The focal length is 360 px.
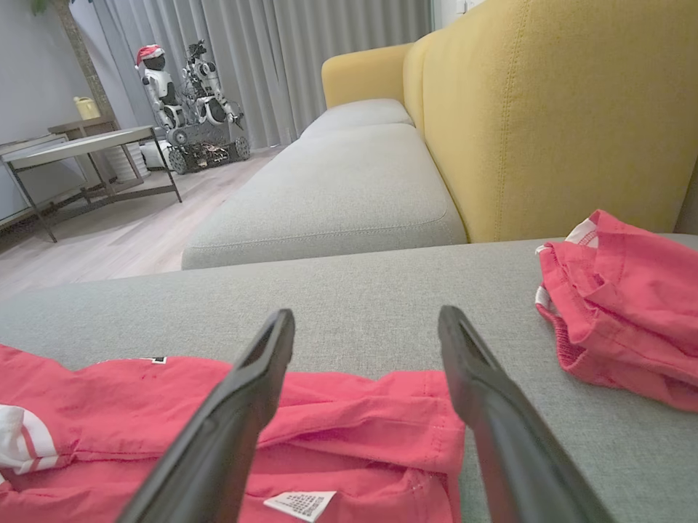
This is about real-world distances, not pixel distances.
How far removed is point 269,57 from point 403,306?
12.403ft

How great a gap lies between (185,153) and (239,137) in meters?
0.494

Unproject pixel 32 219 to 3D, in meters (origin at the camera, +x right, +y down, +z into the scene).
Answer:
(-2.210, -0.292, 2.539)

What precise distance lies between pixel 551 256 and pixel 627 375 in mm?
113

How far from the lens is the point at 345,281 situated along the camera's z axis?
401 mm

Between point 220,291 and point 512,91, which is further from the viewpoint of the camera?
point 512,91

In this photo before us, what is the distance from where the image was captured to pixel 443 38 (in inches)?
39.11

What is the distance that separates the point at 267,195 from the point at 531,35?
55.7cm

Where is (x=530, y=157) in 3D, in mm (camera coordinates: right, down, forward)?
(262, -150, 519)

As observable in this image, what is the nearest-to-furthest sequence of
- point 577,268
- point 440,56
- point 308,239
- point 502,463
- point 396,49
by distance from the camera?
point 502,463
point 577,268
point 308,239
point 440,56
point 396,49

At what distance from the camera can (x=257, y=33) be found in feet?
11.156

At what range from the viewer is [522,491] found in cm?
5.7

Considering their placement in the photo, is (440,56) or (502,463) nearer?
(502,463)

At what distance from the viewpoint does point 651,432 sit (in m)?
0.193

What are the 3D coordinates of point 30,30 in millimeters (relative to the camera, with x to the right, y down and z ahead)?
(-2289, -1660, 2643)

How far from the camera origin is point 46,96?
2.705 meters

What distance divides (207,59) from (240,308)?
3559 mm

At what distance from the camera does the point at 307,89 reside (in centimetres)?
358.5

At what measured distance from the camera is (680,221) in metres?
0.540

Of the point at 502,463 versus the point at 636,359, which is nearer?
the point at 502,463

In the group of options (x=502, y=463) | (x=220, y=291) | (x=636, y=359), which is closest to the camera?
(x=502, y=463)

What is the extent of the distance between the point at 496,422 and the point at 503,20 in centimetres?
59.5

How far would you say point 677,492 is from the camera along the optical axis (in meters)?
0.165
